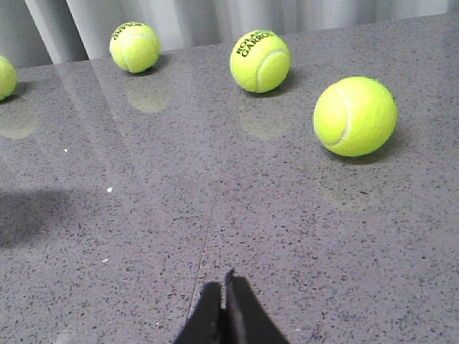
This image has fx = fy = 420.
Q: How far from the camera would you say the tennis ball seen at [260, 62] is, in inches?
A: 17.8 in
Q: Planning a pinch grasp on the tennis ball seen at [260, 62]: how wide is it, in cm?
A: 6.4 cm
